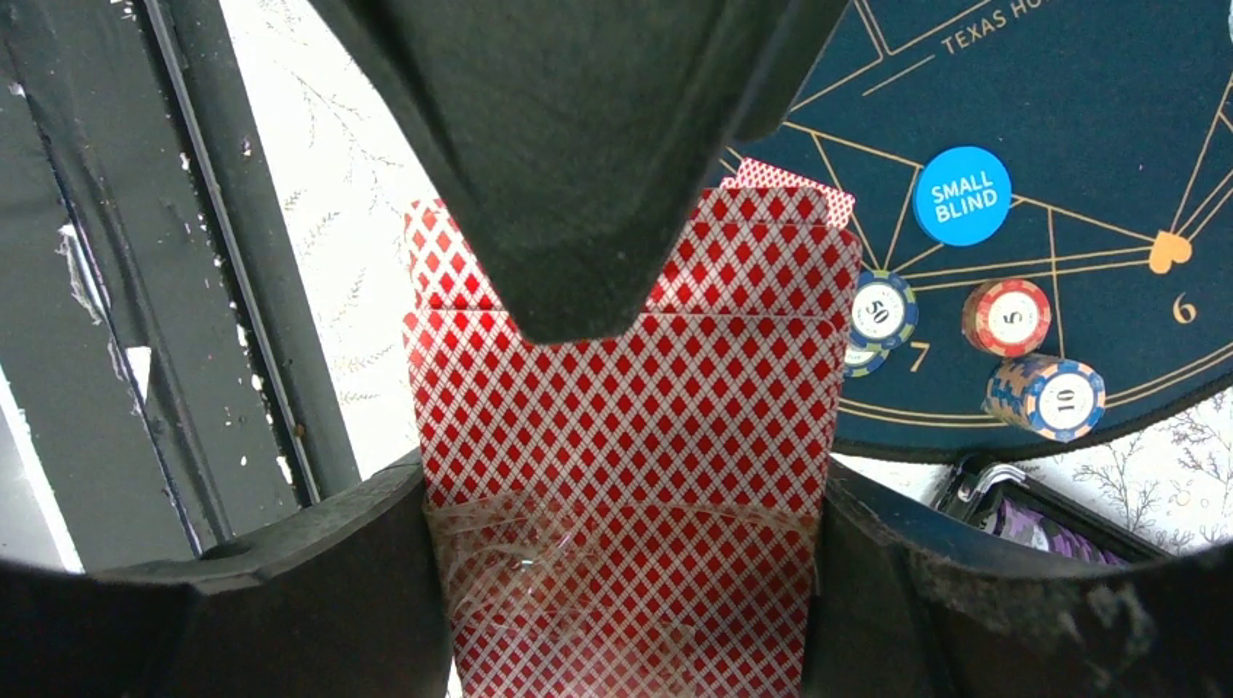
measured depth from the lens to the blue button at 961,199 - 32.1 cm.
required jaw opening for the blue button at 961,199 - 5.1 cm.
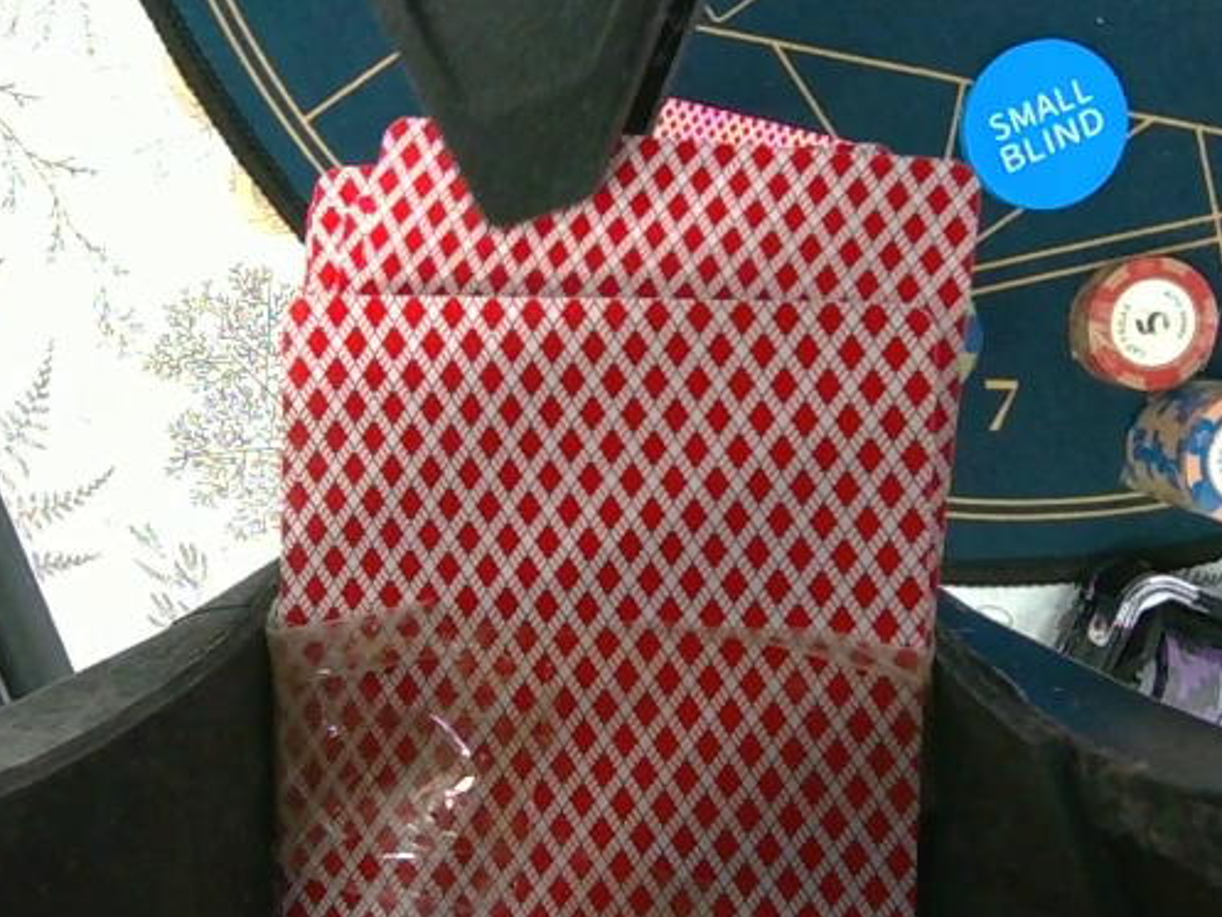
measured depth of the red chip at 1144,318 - 31.9 cm.
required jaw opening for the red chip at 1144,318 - 4.3 cm.
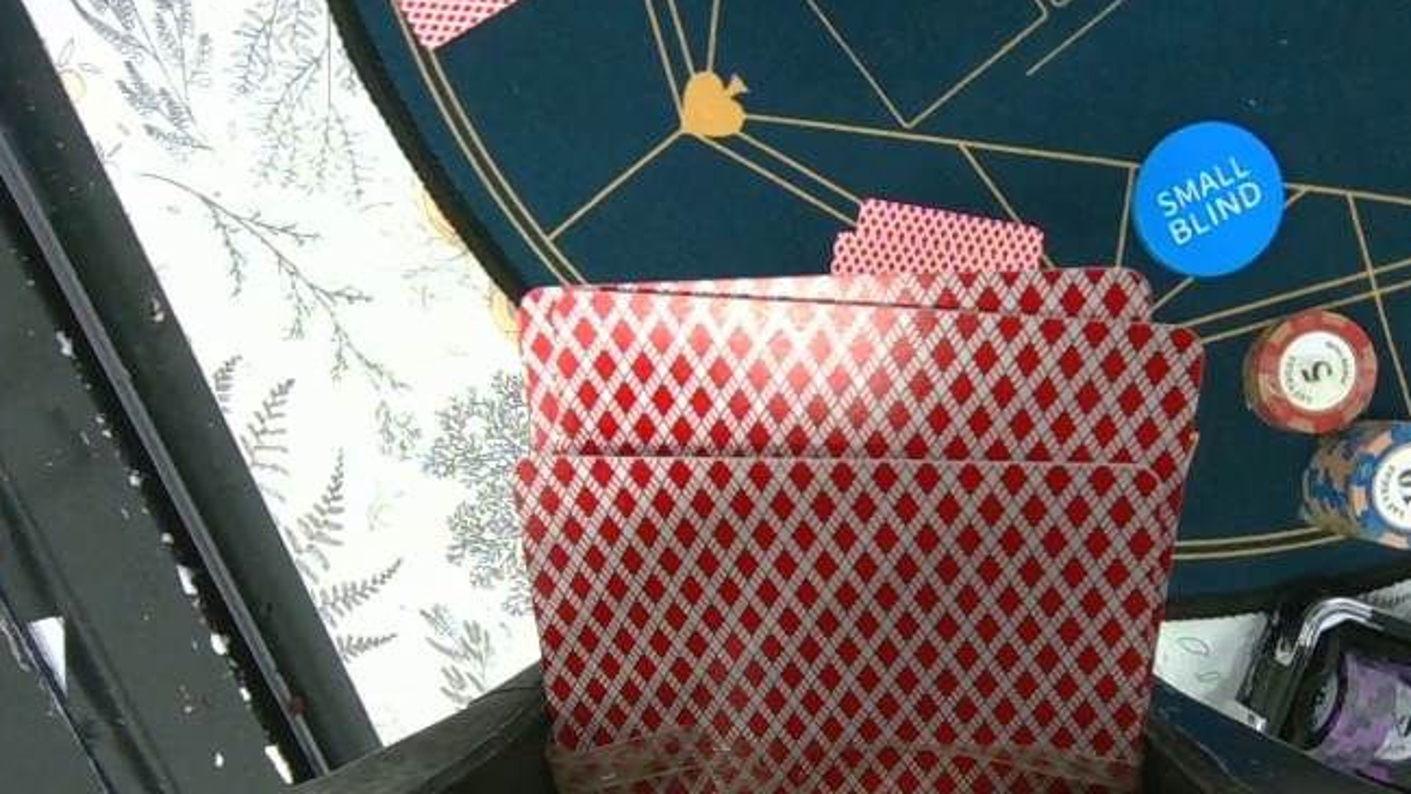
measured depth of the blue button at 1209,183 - 31.3 cm.
